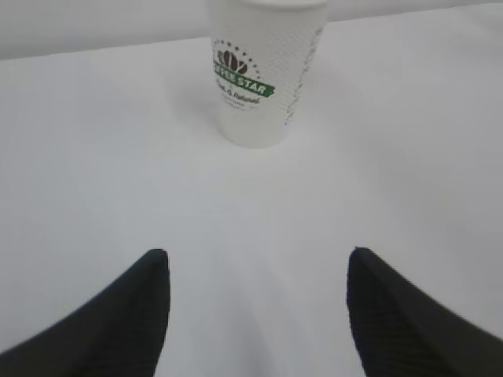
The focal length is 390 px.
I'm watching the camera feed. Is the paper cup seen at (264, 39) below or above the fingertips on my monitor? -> above
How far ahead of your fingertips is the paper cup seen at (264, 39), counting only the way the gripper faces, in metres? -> about 0.147 metres
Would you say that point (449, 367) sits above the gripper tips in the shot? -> no
